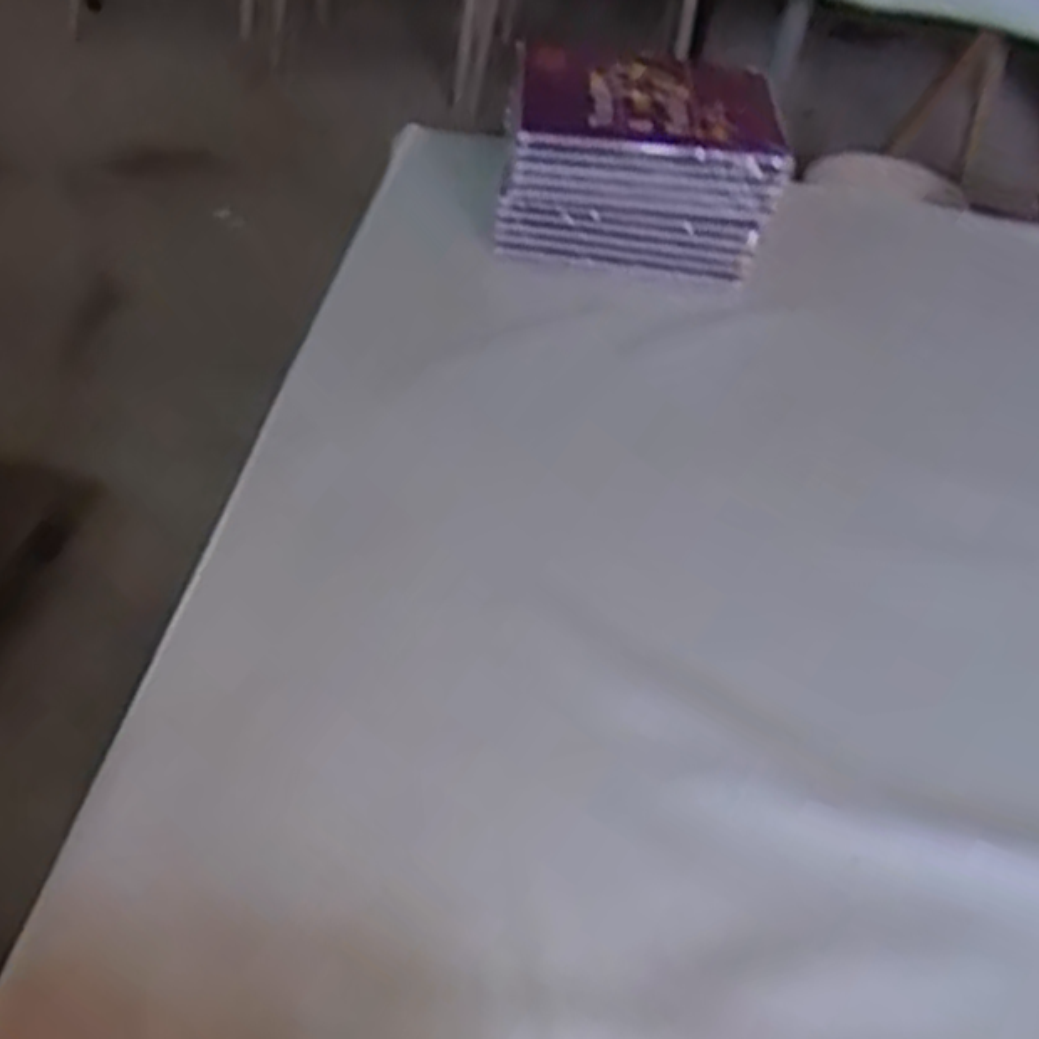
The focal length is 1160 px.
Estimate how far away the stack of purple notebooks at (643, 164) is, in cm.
90.7
